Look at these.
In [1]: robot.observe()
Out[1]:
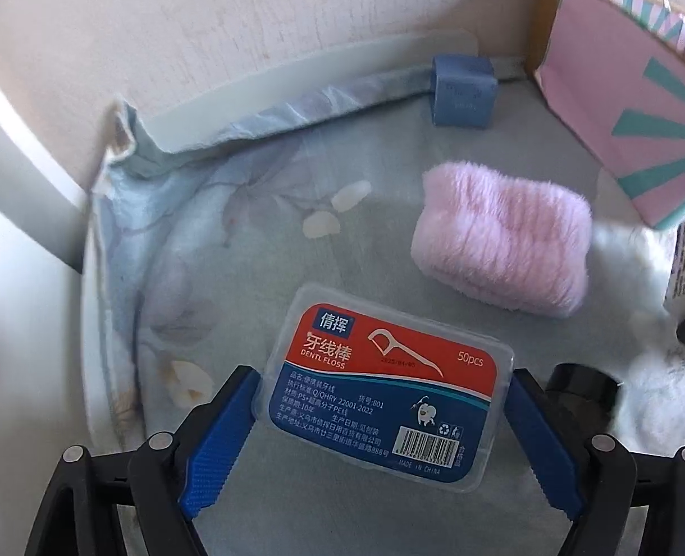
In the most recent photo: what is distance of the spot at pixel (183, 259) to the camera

roughly 197mm

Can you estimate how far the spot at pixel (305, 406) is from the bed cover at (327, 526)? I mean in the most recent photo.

roughly 75mm

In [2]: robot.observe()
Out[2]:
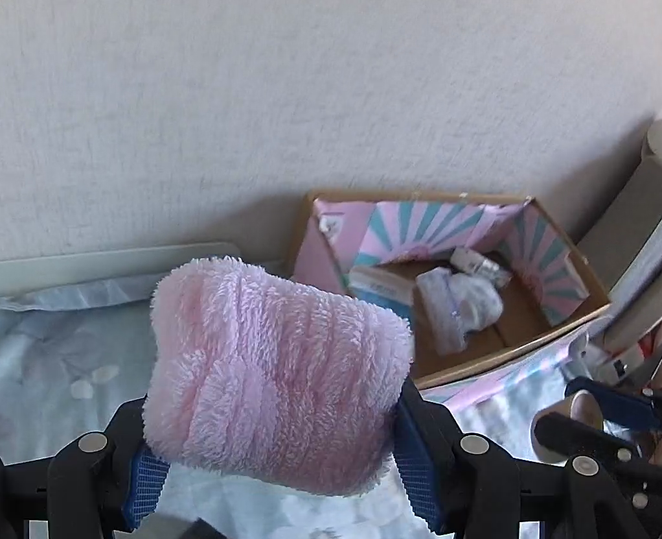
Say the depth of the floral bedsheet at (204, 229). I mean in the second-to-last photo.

roughly 207mm

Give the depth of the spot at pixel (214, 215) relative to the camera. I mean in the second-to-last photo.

roughly 211mm

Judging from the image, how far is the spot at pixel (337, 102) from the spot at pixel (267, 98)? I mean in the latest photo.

roughly 55mm

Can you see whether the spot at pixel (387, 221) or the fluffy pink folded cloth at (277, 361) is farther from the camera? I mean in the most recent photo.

the spot at pixel (387, 221)

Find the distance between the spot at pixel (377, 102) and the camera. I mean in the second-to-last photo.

roughly 237mm

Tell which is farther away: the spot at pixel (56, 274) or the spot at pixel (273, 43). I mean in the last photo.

the spot at pixel (56, 274)

